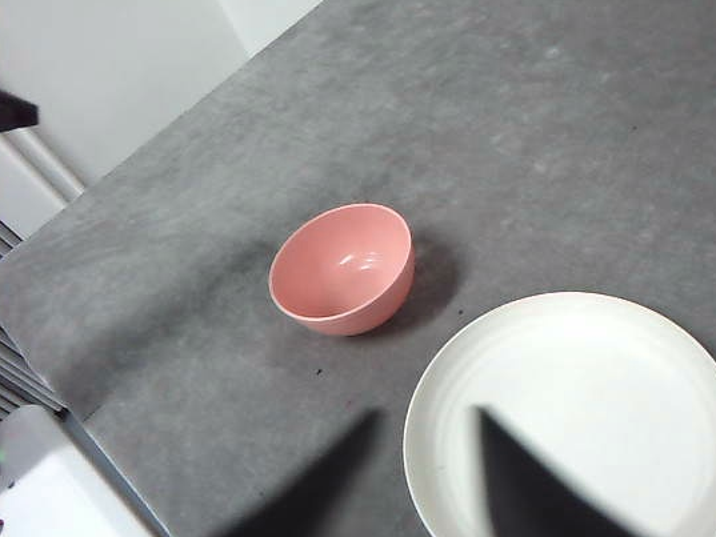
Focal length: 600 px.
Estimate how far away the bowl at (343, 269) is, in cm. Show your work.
True size: about 12.0 cm
Edge pixels: (270, 269), (414, 269)
Size in the image = 414 - 270 = 144 px
Depth = focal length * true size / size in the image = 600 * 12.0 / 144 = 50.0 cm
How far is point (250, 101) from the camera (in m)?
0.792
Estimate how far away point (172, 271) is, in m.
0.617
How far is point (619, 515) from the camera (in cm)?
34.6
